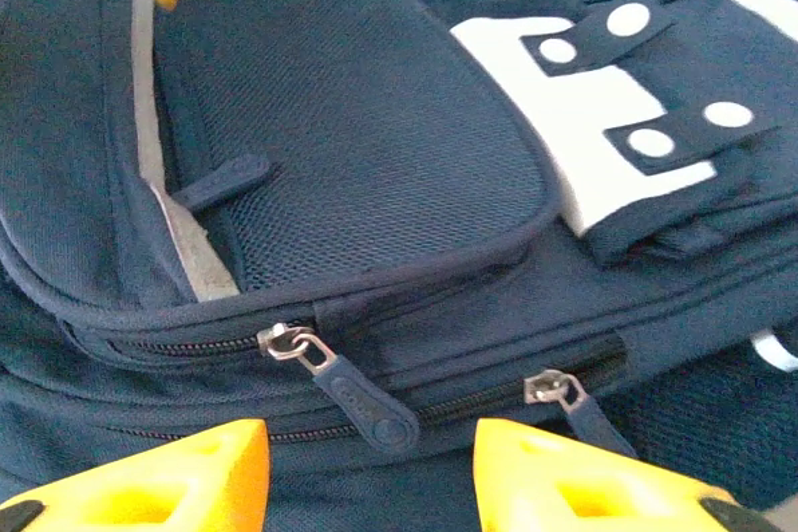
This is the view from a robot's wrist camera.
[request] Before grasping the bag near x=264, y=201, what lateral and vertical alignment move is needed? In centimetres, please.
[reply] 3.0 cm to the left / 2.0 cm up
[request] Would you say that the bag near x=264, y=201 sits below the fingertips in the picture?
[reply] no
